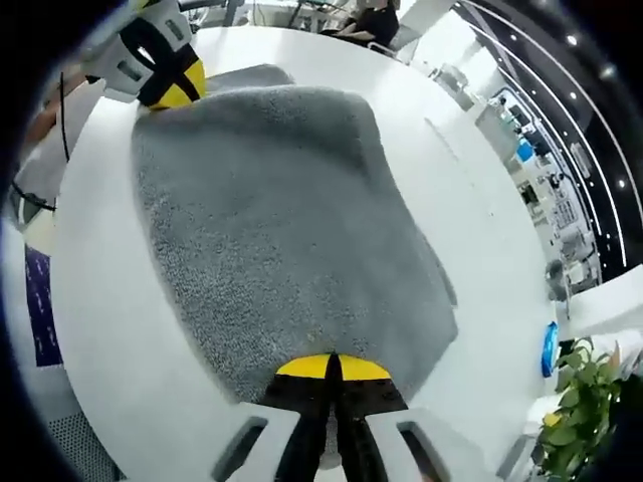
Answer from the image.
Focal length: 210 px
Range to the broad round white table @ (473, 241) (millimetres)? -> 240 millimetres
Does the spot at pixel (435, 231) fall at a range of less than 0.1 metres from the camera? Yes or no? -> no
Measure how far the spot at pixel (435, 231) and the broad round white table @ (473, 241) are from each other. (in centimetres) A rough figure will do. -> 9 centimetres
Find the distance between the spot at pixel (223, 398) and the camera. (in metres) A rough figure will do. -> 0.09 metres
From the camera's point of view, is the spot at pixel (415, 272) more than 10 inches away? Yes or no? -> no
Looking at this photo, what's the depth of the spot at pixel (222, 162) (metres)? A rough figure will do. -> 0.12 metres
